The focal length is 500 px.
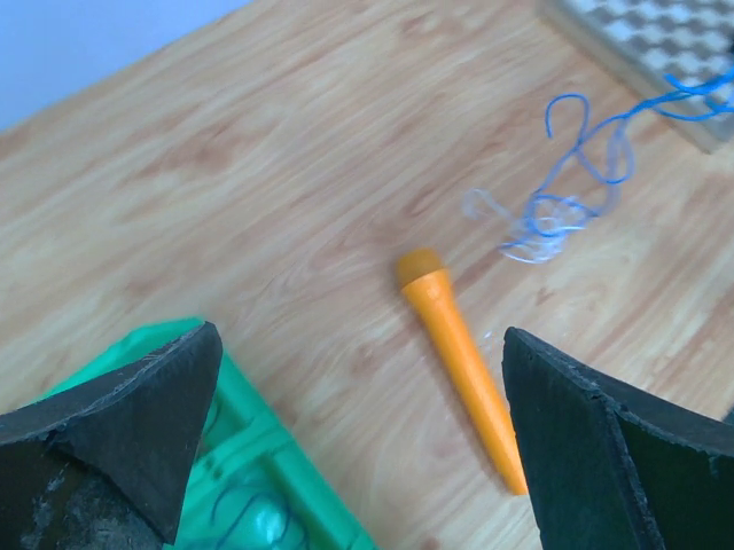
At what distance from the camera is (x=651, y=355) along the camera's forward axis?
1.636ft

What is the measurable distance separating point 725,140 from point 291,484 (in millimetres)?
613

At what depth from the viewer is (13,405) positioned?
422mm

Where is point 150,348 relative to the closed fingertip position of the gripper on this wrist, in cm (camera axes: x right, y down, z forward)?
(-16.7, 3.9, 23.7)

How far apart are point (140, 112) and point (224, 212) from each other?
0.158 m

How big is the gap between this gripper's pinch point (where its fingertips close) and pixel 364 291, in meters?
0.344

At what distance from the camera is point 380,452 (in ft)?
1.439

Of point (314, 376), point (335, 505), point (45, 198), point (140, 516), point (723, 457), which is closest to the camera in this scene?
point (723, 457)

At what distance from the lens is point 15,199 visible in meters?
0.492

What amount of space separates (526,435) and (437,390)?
34.5cm

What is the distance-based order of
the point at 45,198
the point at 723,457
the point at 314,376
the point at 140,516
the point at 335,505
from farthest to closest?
the point at 45,198 > the point at 314,376 > the point at 335,505 > the point at 140,516 > the point at 723,457

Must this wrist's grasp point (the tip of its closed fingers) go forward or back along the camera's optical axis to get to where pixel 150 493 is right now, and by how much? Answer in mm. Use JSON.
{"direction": "back", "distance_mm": 48}

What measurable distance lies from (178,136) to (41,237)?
171mm

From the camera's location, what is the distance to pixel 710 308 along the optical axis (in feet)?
1.723

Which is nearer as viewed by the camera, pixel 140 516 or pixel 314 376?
pixel 140 516

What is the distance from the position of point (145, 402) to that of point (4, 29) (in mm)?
518

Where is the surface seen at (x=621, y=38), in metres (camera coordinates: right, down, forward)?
(0.321, -0.299, 0.625)

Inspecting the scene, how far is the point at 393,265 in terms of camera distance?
0.507 meters

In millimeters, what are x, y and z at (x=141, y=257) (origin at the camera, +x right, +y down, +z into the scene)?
(-221, -17, 483)

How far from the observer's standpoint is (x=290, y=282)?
48.9cm

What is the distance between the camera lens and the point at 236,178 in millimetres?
525

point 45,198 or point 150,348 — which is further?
point 45,198

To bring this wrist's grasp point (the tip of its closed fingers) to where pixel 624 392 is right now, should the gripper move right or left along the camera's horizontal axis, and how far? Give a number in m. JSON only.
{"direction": "right", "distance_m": 0.053}

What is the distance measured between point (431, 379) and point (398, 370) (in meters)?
0.032

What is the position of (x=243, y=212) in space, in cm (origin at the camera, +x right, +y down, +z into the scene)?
(-12.7, -6.4, 51.2)

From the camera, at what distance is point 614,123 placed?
0.607 meters
